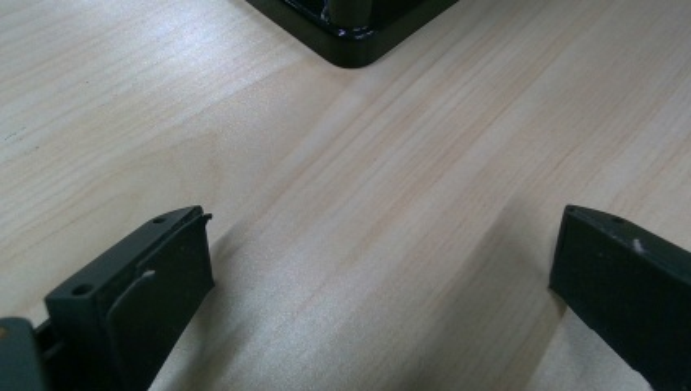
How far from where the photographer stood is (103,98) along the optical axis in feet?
0.411

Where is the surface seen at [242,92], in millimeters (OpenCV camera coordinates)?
(-37, -37, 127)

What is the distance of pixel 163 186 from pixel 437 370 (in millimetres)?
95

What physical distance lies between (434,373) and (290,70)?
0.359 feet

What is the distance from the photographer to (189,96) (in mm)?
126

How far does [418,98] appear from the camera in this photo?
12.5 cm

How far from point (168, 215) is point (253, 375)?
44mm

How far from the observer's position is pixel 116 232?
4.05 inches

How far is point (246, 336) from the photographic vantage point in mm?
91

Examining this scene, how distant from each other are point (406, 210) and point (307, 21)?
0.255 feet

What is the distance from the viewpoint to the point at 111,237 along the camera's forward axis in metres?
0.102

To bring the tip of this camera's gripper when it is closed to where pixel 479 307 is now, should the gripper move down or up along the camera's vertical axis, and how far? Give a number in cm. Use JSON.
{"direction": "down", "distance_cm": 2.3}

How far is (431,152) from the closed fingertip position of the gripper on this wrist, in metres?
0.027

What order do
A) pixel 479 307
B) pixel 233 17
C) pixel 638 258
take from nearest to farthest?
pixel 638 258 → pixel 479 307 → pixel 233 17

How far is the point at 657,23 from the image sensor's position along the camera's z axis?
0.143 m

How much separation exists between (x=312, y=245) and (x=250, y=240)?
1.8 centimetres

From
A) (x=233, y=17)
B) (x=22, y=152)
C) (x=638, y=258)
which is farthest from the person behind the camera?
(x=233, y=17)

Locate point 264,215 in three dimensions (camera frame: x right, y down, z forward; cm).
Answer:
(-2.4, 0.6, 10.5)

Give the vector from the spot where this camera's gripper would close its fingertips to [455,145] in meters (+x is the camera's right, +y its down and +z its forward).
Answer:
(0.026, -0.023, 0.004)

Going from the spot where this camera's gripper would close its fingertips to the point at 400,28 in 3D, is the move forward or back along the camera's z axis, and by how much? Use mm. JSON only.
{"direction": "forward", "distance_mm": 19}

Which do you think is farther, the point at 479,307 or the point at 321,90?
the point at 321,90

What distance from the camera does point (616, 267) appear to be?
0.221 ft

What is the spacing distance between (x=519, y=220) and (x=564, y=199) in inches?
0.67

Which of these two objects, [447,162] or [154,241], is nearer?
[154,241]

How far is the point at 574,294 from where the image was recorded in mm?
78

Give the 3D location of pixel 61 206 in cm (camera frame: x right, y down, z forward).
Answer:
(-8.6, 0.3, 10.6)

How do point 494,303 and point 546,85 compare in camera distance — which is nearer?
point 494,303
